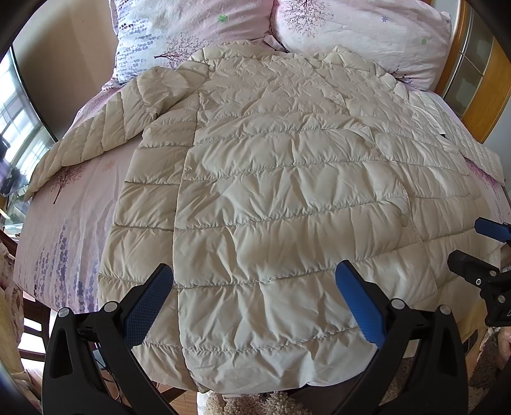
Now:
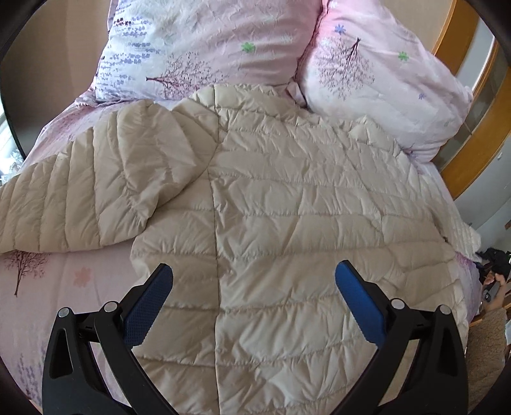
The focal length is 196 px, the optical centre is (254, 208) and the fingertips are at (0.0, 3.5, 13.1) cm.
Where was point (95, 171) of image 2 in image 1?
[124, 107]
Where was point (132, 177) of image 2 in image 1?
[147, 100]
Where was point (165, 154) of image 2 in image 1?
[169, 86]
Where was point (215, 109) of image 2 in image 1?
[205, 61]
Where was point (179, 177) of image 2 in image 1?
[177, 93]
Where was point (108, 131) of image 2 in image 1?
[131, 87]
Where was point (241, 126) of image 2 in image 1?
[224, 67]
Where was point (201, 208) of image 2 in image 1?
[191, 105]
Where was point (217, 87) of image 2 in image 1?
[204, 49]
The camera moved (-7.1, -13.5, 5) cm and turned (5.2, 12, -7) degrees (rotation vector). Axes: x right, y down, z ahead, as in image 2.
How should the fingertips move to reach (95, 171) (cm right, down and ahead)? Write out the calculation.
Match in image 1: (124, 107)
Lens distortion: too large to triangulate
Estimated depth ≈ 15.9 cm
Right of the camera ≈ -17.2 cm
Down from the camera ≈ -4.1 cm
From the fingertips = (right, down, depth) − fingertips = (-17.2, -4.1, 15.9) − (0.0, 3.5, 13.1) = (-17.2, -7.6, 2.8) cm
Between the fingers? no
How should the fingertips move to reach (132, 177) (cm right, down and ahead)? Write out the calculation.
Match in image 1: (147, 100)
Lens distortion: too large to triangulate
Estimated depth ≈ 15.9 cm
Right of the camera ≈ -11.6 cm
Down from the camera ≈ -2.9 cm
From the fingertips = (right, down, depth) − fingertips = (-11.6, -2.9, 15.9) − (0.0, 3.5, 13.1) = (-11.6, -6.4, 2.8) cm
Between the fingers? no
